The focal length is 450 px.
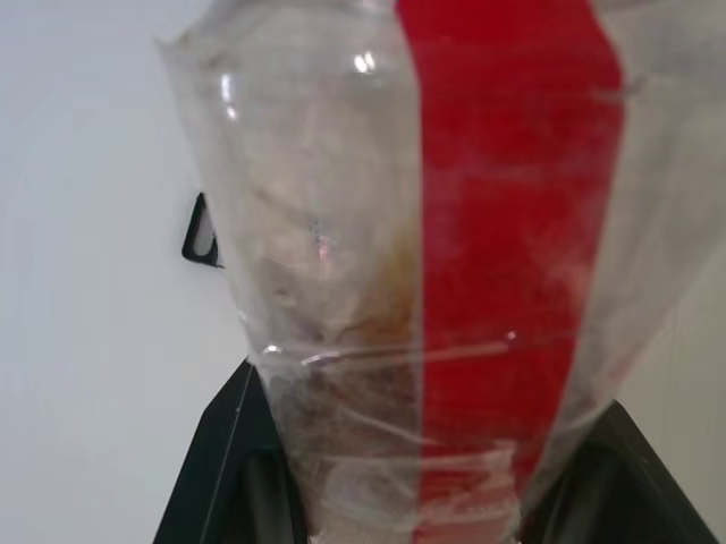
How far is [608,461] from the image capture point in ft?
0.220

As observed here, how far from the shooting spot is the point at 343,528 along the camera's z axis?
0.069m

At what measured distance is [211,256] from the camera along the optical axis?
19.83 inches

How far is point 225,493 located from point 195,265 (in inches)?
18.90

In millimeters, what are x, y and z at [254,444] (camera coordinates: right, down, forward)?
(-16, 25, 64)

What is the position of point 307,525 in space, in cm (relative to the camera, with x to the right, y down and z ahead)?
(-0.9, 4.0, 7.0)

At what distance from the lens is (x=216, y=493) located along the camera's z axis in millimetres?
58

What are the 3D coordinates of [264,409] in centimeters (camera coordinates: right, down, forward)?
(-1.5, 2.0, 6.6)

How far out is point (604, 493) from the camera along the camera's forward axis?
68 millimetres

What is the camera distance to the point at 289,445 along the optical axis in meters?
0.064

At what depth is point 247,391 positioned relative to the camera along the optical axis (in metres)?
0.071

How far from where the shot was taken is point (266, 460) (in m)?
0.063

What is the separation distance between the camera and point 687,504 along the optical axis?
0.061m
